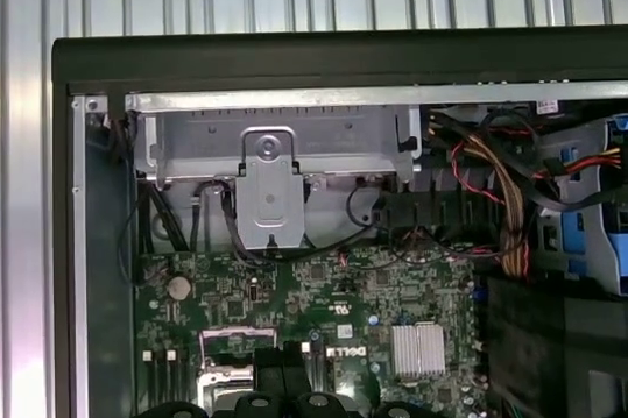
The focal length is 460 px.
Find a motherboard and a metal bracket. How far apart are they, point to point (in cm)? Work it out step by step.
Motherboard: pixel (383, 327), depth ~ 41.2 cm
Metal bracket: pixel (269, 190), depth ~ 33.5 cm
Gap across the image ~ 16.3 cm
Depth gap = 41.2 - 33.5 = 7.7 cm
Distance = sqrt(gap across the image**2 + depth gap**2) = sqrt(16.3**2 + 7.7**2) = 18.0 cm
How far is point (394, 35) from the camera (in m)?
0.275
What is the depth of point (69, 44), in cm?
26.9
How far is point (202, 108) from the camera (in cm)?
27.1
